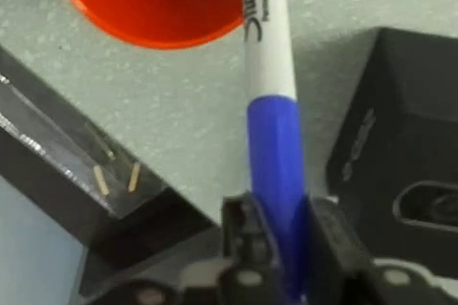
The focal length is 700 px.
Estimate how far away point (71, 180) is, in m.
0.570
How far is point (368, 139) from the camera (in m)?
0.359
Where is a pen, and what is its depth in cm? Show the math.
Pixel: (275, 145)
Edge pixels: (247, 67), (293, 63)
Size in the image = √((293 − 247)² + (67 − 63)²) = 46 px
True size ≈ 1.1 cm
Distance = focal length × true size ÷ size in the image = 700 × 1.1 ÷ 46 = 16.7 cm
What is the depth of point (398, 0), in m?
0.360
